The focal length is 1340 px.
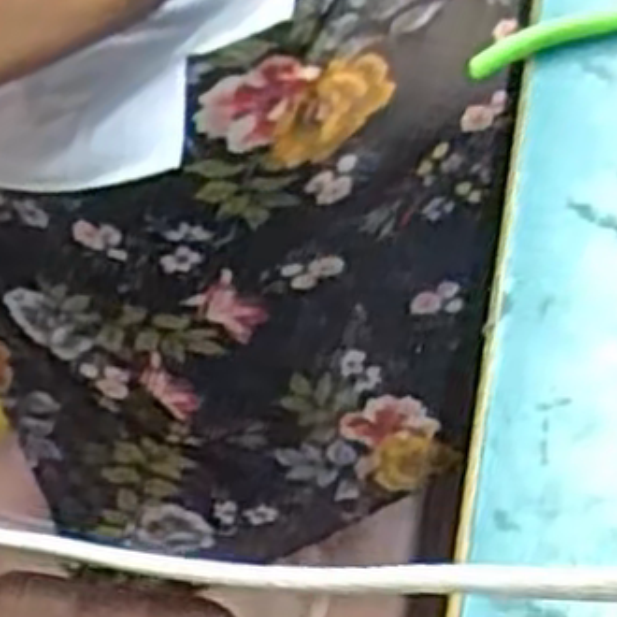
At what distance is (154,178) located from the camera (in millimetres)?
798

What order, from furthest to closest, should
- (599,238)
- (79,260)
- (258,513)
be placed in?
(258,513)
(79,260)
(599,238)

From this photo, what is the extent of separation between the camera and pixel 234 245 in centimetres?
85.5

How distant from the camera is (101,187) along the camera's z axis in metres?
0.81

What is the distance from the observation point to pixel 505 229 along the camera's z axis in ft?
1.57

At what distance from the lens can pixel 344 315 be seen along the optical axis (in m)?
0.91

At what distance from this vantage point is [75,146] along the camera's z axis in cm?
79.6

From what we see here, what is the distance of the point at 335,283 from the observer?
0.89 m

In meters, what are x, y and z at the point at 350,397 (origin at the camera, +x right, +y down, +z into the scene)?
(0.030, 0.064, 0.962)

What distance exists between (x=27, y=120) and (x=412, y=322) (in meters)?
0.29

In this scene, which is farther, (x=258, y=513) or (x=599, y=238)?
(x=258, y=513)

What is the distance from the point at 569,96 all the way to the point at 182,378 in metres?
0.48

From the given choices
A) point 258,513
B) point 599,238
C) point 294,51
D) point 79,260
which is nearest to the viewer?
point 599,238

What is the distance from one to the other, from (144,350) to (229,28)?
25.6 cm

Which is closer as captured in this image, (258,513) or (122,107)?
(122,107)

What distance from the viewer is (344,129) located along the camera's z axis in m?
0.79

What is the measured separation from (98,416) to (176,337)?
0.11 metres

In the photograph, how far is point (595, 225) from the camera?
477mm

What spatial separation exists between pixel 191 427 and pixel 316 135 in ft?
0.94

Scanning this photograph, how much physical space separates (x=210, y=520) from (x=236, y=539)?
2.8 cm

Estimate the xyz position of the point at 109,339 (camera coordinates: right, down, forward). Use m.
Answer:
(-0.138, 0.022, 0.931)

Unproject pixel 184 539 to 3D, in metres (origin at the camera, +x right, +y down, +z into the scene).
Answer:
(-0.101, 0.187, 1.084)

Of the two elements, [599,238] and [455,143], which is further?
[455,143]
